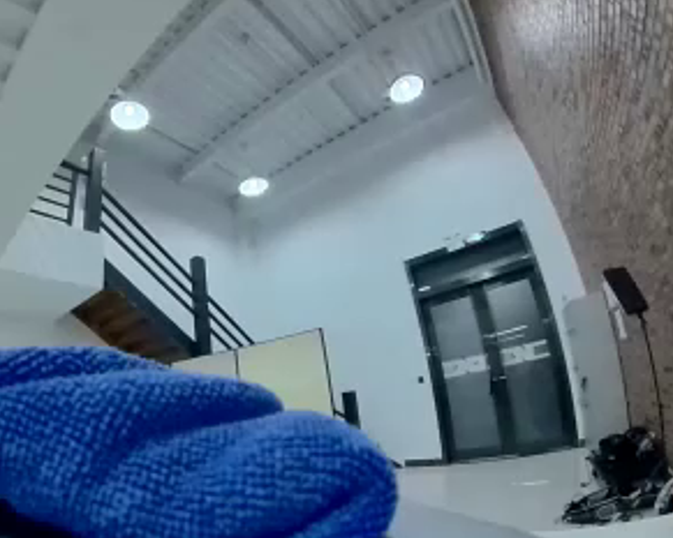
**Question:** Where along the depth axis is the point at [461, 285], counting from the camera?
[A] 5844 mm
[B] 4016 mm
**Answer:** A

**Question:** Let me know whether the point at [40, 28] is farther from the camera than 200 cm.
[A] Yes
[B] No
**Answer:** B

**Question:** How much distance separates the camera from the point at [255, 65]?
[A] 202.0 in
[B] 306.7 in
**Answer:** A

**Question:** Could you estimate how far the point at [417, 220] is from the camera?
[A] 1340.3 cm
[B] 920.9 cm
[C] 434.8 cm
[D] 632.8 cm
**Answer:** D

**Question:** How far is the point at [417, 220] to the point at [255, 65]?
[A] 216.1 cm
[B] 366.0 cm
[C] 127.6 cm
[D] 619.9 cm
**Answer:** B

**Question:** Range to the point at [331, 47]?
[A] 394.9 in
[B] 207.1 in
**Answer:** B

